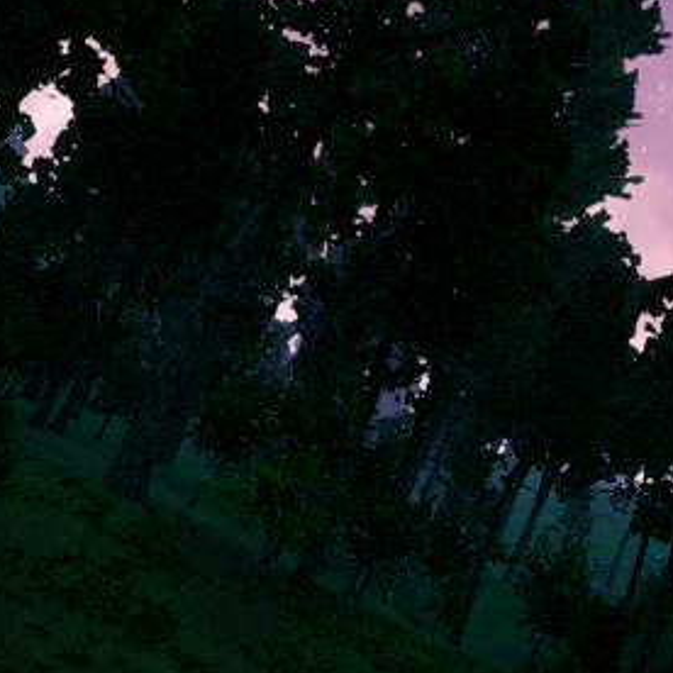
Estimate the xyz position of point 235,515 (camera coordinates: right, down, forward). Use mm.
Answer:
(-6562, 11836, 49972)

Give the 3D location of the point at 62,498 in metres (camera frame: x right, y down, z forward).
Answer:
(-9.93, 6.01, 28.28)

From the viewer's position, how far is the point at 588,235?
216ft

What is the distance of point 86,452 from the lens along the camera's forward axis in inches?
1693

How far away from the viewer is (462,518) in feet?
140

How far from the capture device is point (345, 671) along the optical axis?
2412 centimetres

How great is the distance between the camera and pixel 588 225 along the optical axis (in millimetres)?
72536

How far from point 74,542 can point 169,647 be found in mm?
6520

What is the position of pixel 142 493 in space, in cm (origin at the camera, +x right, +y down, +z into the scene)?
(-807, 670, 3240)

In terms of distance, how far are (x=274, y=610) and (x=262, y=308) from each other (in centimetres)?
4395

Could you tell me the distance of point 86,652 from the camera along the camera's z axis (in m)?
17.8

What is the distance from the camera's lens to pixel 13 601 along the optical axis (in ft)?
63.7

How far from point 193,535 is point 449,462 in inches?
1753

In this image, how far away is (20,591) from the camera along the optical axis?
20.4 meters

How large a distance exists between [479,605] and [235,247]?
35.4m

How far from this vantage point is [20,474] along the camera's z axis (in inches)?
1128
